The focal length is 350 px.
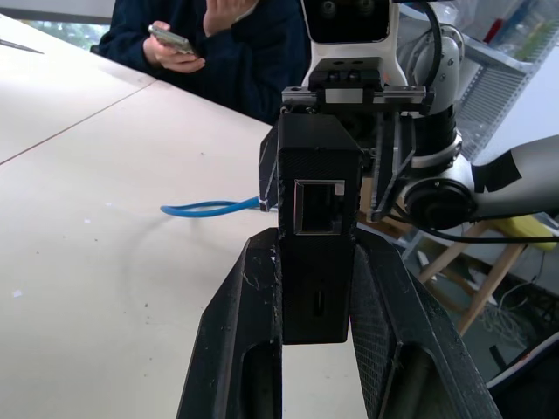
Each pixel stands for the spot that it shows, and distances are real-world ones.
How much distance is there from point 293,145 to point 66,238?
0.881 ft

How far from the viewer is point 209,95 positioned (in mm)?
806

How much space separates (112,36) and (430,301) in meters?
0.933

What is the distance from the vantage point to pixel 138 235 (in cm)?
32.0

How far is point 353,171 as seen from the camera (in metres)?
0.084

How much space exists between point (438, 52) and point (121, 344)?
288 mm

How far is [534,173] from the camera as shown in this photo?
11.63 inches

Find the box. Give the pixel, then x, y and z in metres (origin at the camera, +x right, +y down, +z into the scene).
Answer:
[316,261], at (0.010, 0.013, 0.089)

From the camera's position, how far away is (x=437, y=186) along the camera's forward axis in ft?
1.052

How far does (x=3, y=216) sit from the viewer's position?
27.4 cm

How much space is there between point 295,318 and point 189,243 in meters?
0.260

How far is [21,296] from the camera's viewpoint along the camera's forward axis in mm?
227

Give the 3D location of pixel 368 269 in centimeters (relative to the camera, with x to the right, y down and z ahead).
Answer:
(2.0, 1.3, 7.6)

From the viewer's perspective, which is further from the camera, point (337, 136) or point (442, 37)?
point (442, 37)

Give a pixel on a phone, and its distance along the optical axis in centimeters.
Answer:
(175,39), 58.9 centimeters

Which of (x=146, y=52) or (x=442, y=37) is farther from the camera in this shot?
(x=146, y=52)

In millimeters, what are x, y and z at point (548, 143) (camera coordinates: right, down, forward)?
(239, -60, 301)

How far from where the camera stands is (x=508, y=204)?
1.028ft

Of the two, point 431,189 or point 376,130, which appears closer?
point 376,130
